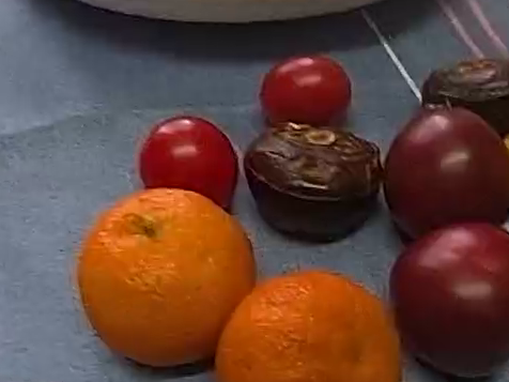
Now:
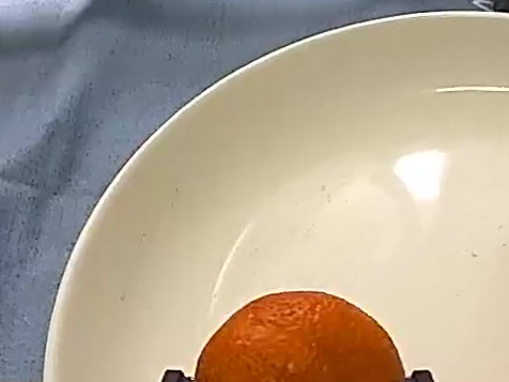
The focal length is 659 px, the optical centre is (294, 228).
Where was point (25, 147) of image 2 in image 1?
out of view
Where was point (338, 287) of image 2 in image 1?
out of view
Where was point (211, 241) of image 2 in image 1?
out of view
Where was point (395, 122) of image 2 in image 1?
out of view
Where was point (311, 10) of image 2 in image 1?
out of view
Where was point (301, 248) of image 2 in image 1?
out of view
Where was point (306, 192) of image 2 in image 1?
out of view
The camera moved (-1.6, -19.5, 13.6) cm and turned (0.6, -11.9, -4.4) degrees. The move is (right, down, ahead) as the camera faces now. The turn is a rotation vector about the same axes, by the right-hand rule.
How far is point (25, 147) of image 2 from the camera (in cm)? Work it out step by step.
Same point in image 1: out of view, so can't triangulate
Depth by eye: about 23.9 cm
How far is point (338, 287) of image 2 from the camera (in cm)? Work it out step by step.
Same point in image 1: out of view, so can't triangulate
Depth by eye: about 19.6 cm
